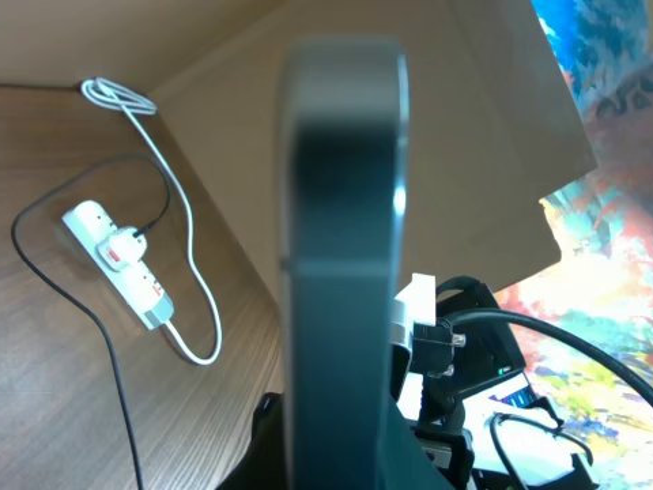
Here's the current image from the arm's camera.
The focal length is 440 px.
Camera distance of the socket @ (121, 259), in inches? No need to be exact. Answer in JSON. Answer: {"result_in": 24}
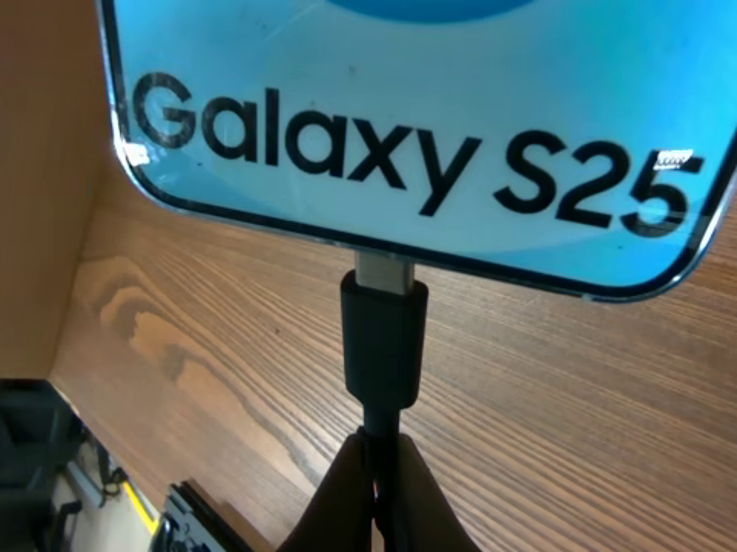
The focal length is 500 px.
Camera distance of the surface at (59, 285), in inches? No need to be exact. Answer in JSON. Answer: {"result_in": 30}
